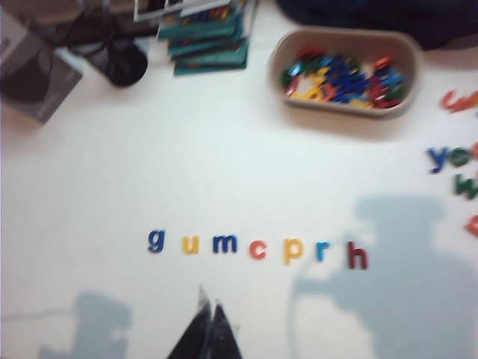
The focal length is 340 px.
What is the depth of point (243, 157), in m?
0.50
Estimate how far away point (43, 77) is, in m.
0.57
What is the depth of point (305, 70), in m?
0.50
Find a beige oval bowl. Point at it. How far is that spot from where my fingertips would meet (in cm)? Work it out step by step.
Where the fingertips would meet: at (211, 310), depth ≈ 9.6 cm
Beige oval bowl: at (367, 45), depth ≈ 46.0 cm
Forward = object depth - fingertip depth = 46.0 - 9.6 = 36.4 cm
Right of the fingertips ≈ 17.7 cm
Down from the fingertips ≈ -21.6 cm
Total distance = sqrt(forward^2 + right^2 + down^2) = sqrt(36.4^2 + 17.7^2 + (-21.6)^2) = 45.9 cm
